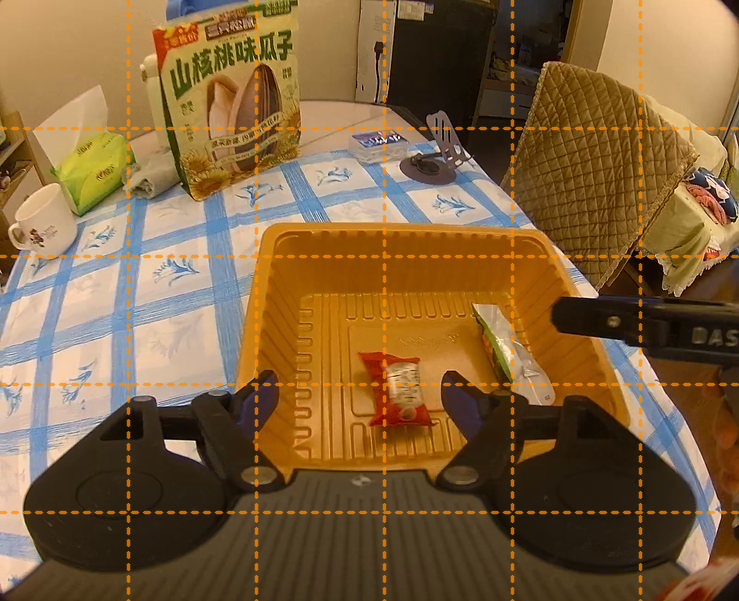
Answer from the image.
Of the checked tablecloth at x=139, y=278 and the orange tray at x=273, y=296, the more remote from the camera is the checked tablecloth.
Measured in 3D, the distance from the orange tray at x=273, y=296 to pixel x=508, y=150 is 272 cm.
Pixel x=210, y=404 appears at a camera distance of 9 cm.
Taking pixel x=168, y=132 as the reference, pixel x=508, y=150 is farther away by 204 cm.
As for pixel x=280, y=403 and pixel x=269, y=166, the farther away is pixel x=269, y=166.
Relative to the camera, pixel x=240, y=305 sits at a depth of 32 cm.
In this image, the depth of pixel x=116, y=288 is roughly 32 cm.
